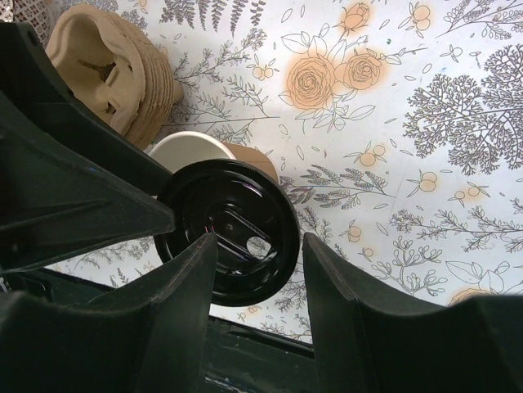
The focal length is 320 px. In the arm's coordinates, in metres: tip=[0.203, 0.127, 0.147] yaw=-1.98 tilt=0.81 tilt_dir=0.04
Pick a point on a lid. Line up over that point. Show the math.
Lid: pixel (225, 198)
Spot straight below the gripper: (281, 227)
Gap right in the image ≈ -0.036 m
Gap up in the image ≈ 0.014 m
Image right, in the arm's axes = (cos(yaw), sin(yaw)) = (cos(-1.98), sin(-1.98)) = (-0.398, -0.917)
Image up, in the arm's axes = (-sin(yaw), cos(yaw)) = (0.917, -0.398)
Move = gap right · image right + gap up · image up = -0.036 · (-0.398, -0.917) + 0.014 · (0.917, -0.398) = (0.027, 0.027) m
New position = tip + move = (0.203, 0.127) + (0.027, 0.027) = (0.230, 0.154) m
Length of the move = √(0.027² + 0.027²) = 0.038 m
Lined up to begin with (within 0.02 m)? 0.038 ≥ 0.02, so no
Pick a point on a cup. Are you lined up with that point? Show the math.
Cup: pixel (185, 147)
Spot straight below the gripper: (281, 227)
Gap right in the image ≈ -0.081 m
Gap up in the image ≈ 0.042 m
Image right, in the arm's axes = (cos(yaw), sin(yaw)) = (cos(-1.98), sin(-1.98)) = (-0.398, -0.917)
Image up, in the arm's axes = (-sin(yaw), cos(yaw)) = (0.917, -0.398)
Move = gap right · image right + gap up · image up = -0.081 · (-0.398, -0.917) + 0.042 · (0.917, -0.398) = (0.071, 0.058) m
New position = tip + move = (0.203, 0.127) + (0.071, 0.058) = (0.274, 0.185) m
Length of the move = √(0.071² + 0.058²) = 0.092 m
Lined up (within 0.02 m)? 0.092 ≥ 0.02, so no
